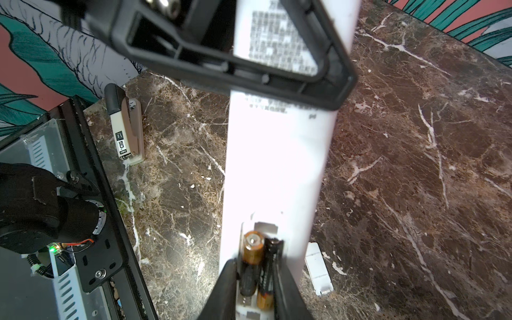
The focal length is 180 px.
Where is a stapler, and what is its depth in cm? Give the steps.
Location: (127, 130)
Endpoints: (119, 86), (135, 164)
Apparent size = sqrt((135 - 119)**2 + (164 - 86)**2) = 80 px
Actual size ~ 15.0 cm
Depth = focal length * actual size / apparent size = 180 * 15.0 / 80 = 33.8 cm
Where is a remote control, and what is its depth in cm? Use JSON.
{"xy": [276, 166], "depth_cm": 8.4}
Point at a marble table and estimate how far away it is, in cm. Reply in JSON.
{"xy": [415, 166], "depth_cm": 28.6}
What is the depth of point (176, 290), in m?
0.270
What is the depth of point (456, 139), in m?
0.291
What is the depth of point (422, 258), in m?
0.244
